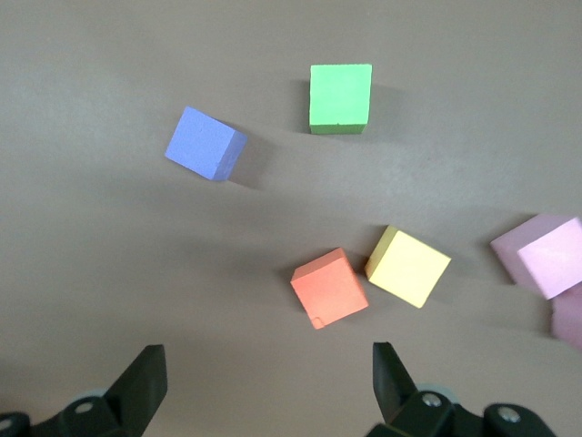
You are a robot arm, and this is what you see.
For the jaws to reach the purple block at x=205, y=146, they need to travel 79 millimeters left, 112 millimeters up and 220 millimeters forward.
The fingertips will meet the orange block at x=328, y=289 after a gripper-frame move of 50 millimeters right, 37 millimeters down and 205 millimeters forward.
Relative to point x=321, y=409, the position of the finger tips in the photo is higher.
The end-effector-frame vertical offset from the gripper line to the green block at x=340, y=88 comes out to 167 millimeters up.
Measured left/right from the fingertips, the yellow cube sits 124 millimeters right.
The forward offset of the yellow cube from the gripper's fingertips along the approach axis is 191 millimeters.
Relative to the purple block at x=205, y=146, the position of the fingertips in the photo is lower.
